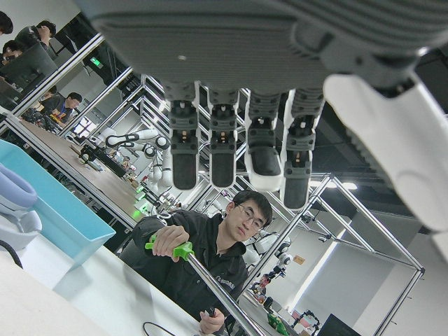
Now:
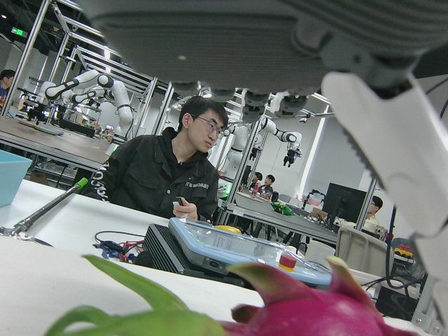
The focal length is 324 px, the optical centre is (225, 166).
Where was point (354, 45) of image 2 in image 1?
on the gripper
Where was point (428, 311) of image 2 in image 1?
out of view
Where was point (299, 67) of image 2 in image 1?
on the gripper
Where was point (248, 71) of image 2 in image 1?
on the gripper
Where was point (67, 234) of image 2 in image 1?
[124, 319]
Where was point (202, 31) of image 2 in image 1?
on the gripper
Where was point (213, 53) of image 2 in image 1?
on the gripper
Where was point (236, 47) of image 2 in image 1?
on the gripper
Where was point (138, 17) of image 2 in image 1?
on the gripper
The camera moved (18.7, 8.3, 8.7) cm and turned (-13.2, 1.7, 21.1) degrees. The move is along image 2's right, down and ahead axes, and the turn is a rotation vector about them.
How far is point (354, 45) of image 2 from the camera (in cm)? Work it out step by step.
In image 1: it moves with the camera, so can't triangulate
Depth by eye ≈ 9.1 cm
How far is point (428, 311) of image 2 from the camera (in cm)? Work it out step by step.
In image 1: out of view, so can't triangulate
Depth by eye ≈ 53.7 cm
